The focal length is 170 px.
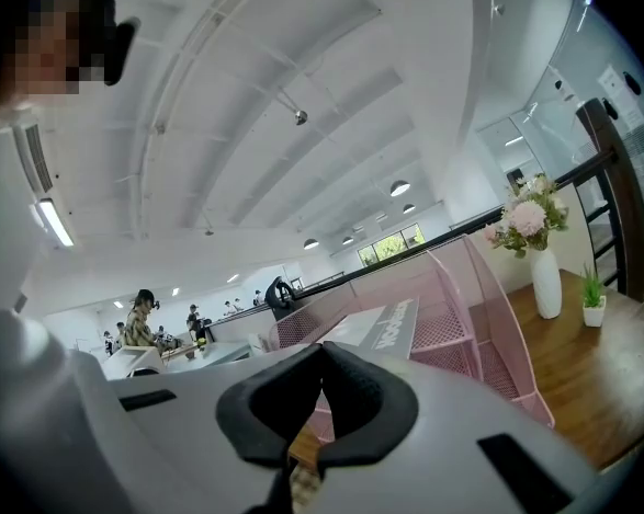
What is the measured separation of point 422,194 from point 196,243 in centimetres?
785.0

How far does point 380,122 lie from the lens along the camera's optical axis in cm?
291.3

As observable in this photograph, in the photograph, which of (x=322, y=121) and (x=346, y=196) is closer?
(x=322, y=121)

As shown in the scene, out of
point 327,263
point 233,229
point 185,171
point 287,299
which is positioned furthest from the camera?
point 327,263

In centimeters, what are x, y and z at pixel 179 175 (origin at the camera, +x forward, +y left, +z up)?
(233.1, 263.6, 152.1)

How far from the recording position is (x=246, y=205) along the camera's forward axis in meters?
4.317

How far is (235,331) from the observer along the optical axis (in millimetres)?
1575

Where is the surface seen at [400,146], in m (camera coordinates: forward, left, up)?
(3.752, -2.122, 2.991)

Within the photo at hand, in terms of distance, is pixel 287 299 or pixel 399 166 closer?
pixel 287 299

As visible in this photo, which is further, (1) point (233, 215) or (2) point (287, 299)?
(1) point (233, 215)

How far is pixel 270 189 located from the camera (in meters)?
3.888

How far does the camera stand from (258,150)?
2.794m

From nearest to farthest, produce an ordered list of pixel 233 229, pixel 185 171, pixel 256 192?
pixel 185 171 → pixel 256 192 → pixel 233 229

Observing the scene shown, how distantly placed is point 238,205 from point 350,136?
3317 mm

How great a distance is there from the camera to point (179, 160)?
6.772 feet

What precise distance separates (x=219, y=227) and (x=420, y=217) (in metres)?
6.981

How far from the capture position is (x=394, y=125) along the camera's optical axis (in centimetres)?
305.6

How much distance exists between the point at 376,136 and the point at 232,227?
188.92 inches

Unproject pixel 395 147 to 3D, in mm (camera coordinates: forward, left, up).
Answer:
(3759, -1955, 2932)

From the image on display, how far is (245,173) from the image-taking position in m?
3.226

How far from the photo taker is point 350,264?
615.8 centimetres

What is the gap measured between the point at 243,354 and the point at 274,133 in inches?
133.13

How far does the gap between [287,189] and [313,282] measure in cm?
326.1
